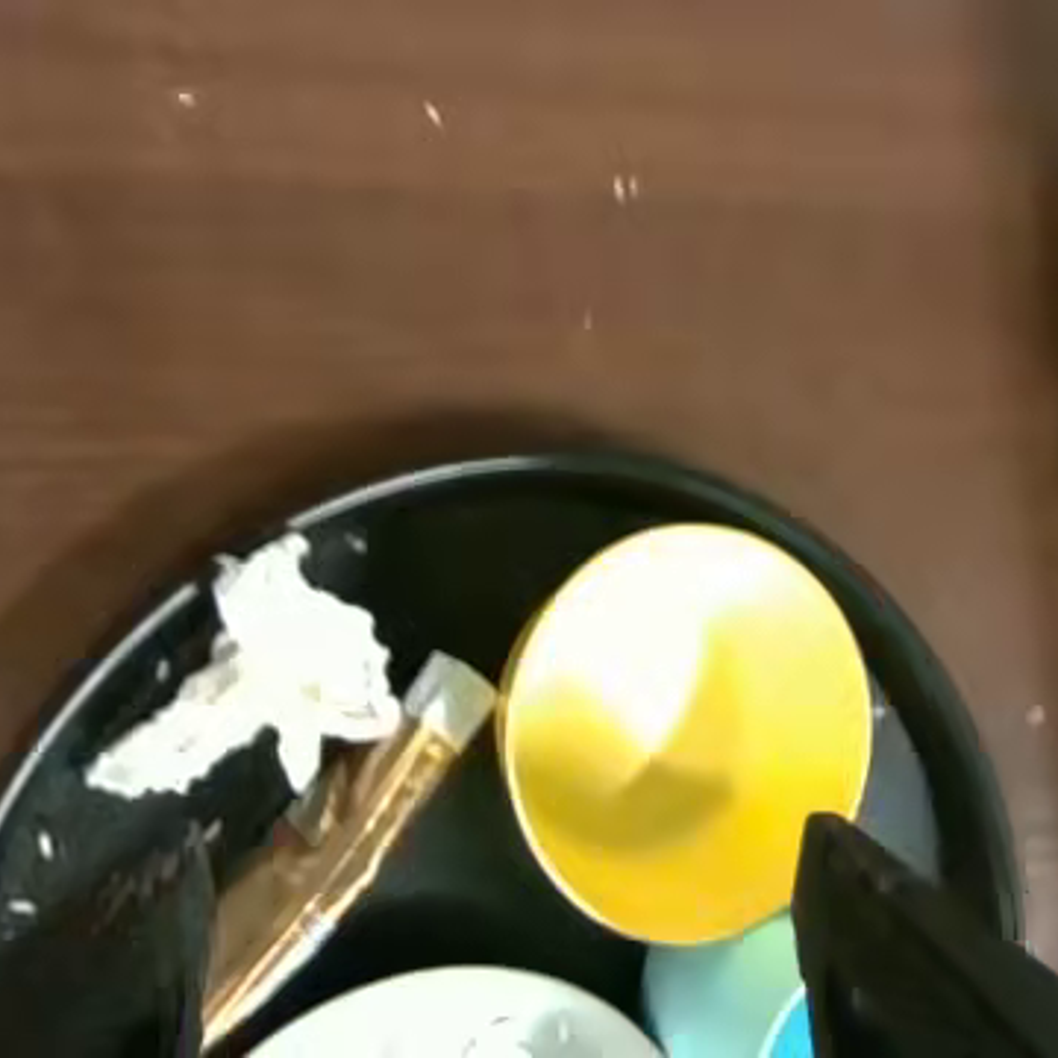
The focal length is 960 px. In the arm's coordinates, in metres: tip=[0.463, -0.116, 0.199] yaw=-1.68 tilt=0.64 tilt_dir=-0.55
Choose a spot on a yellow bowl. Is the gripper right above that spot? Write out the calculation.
Yellow bowl: pixel (689, 718)
Going straight down, the gripper lands at: (310, 720)
Offset right in the picture: about 0.129 m
Offset up in the picture: about -0.003 m
Picture right, in the arm's axes = (cos(yaw), sin(yaw)) = (cos(-1.68), sin(-1.68)) = (-0.109, -0.994)
Picture up, in the arm's axes = (-sin(yaw), cos(yaw)) = (0.994, -0.109)
Move = offset right * picture right + offset up * picture up = 0.129 * (-0.109, -0.994) + (-0.003) * (0.994, -0.109) = (-0.017, -0.128) m
Target = tip + move = (0.463, -0.116) + (-0.017, -0.128) = (0.446, -0.244) m
Length of the move = sqrt((-0.017)^2 + (-0.128)^2) = 0.129 m
Lined up (within 0.02 m)? 0.129 >= 0.02, so no
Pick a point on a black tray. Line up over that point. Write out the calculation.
Black tray: pixel (454, 542)
Going straight down, the gripper lands at: (310, 720)
Offset right in the picture: about 0.046 m
Offset up in the picture: about 0.053 m
Picture right, in the arm's axes = (cos(yaw), sin(yaw)) = (cos(-1.68), sin(-1.68)) = (-0.109, -0.994)
Picture up, in the arm's axes = (-sin(yaw), cos(yaw)) = (0.994, -0.109)
Move = offset right * picture right + offset up * picture up = 0.046 * (-0.109, -0.994) + 0.053 * (0.994, -0.109) = (0.048, -0.052) m
Target = tip + move = (0.463, -0.116) + (0.048, -0.052) = (0.511, -0.168) m
Length of the move = sqrt(0.048^2 + (-0.052)^2) = 0.071 m
Lined up before the move (within 0.02 m)? 0.071 >= 0.02, so no
